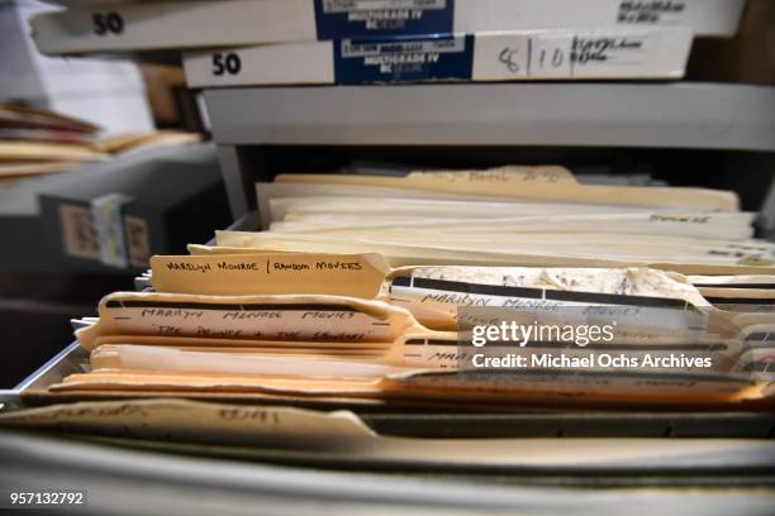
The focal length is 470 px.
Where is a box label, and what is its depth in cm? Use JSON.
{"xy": [403, 60], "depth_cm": 31.6}
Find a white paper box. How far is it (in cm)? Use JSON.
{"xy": [450, 58], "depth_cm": 31.2}
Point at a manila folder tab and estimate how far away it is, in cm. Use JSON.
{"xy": [246, 318], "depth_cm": 23.3}
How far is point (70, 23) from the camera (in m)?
0.347
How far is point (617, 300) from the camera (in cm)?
22.6
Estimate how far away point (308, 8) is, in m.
0.312
